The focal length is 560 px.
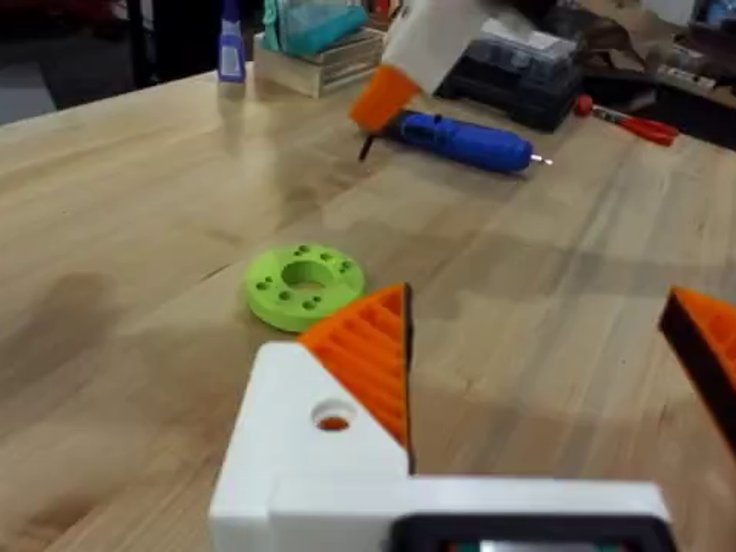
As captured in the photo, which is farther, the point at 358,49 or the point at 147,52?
the point at 147,52

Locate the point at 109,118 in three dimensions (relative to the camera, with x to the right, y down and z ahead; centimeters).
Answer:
(-28.1, -17.2, 63.1)

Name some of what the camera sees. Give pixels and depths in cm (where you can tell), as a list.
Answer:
- blue screwdriver [469, 141]: 63.7 cm
- thin dark screw [365, 149]

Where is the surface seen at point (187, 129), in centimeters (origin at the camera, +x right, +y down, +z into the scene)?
(-19.8, -16.2, 63.3)

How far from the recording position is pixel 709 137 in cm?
93.0

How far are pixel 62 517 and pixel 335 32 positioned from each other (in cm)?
67.6

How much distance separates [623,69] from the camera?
1090 mm

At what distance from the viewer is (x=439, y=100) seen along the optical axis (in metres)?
0.83

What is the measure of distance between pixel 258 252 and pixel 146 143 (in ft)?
0.73

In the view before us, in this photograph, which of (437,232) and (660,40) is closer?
(437,232)

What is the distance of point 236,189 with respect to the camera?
54.8cm

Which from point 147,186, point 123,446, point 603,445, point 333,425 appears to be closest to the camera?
point 333,425

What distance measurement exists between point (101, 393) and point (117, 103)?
1.435ft

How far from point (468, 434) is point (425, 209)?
274mm

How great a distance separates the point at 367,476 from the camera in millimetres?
116

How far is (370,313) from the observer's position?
0.17 meters

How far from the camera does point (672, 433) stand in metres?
0.37

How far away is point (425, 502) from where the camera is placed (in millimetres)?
99
